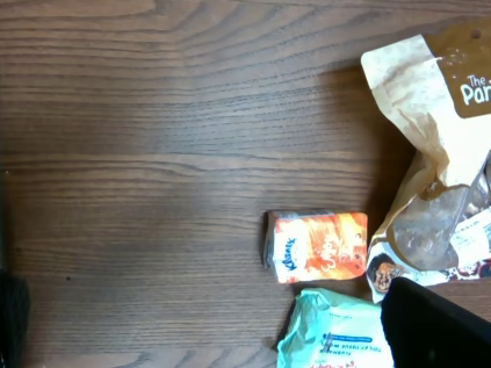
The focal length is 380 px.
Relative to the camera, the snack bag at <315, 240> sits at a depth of 29.0 cm.
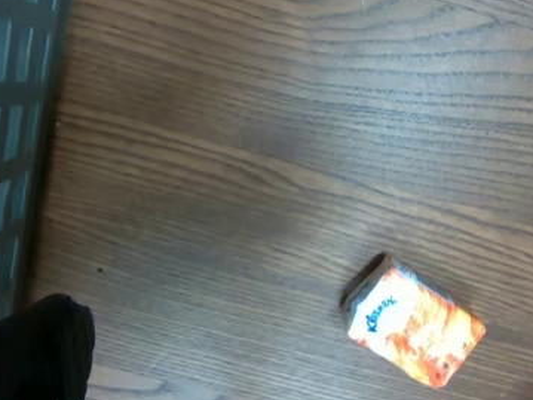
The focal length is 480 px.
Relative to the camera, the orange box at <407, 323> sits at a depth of 29.4 cm.
